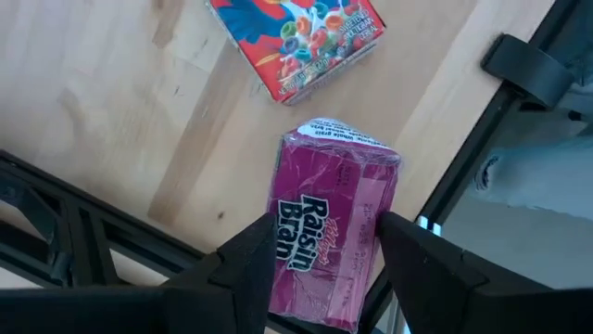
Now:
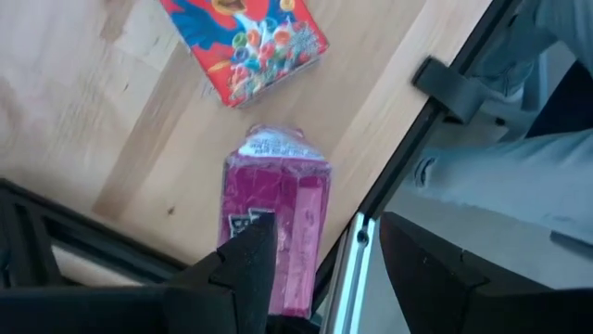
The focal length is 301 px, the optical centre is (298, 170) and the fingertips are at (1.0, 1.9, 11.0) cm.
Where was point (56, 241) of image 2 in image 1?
[115, 245]
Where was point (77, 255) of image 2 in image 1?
[133, 259]
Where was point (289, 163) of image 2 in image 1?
[353, 148]
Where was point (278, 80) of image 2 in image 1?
[331, 69]
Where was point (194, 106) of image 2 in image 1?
[242, 106]
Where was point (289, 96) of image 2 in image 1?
[341, 91]
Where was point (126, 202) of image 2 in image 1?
[179, 207]
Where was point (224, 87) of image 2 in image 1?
[274, 81]
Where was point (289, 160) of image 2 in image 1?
[353, 144]
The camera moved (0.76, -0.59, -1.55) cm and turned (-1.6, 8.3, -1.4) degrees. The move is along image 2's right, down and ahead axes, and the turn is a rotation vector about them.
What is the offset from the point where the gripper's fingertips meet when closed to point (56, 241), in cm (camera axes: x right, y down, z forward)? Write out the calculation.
Match in image 1: (115, 245)
Lens distortion: small
With the camera's turn undone = (115, 245) rotated by (1.6, -8.3, 1.4) degrees = (49, 238)
Disparity in x = 49 − 56 = -7 px, too small to triangulate
Estimated depth ≈ 22.2 cm
Right of the camera ≈ -18.1 cm
Down from the camera ≈ 5.3 cm
From the fingertips = (right, down, depth) − fingertips = (-18.1, 5.3, 22.2) − (1.0, 1.9, 11.0) = (-19.1, 3.4, 11.2) cm
Between the fingers? no
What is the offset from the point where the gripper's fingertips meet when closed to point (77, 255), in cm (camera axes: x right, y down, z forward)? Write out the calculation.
Match in image 1: (133, 259)
Lens distortion: small
With the camera's turn undone = (133, 259) rotated by (1.6, -8.3, 1.4) degrees = (70, 253)
Disparity in x = 70 − 77 = -7 px, too small to triangulate
Estimated depth ≈ 22.7 cm
Right of the camera ≈ -16.9 cm
Down from the camera ≈ 6.5 cm
From the fingertips = (right, down, depth) − fingertips = (-16.9, 6.5, 22.7) − (1.0, 1.9, 11.0) = (-17.9, 4.6, 11.7) cm
Between the fingers? no
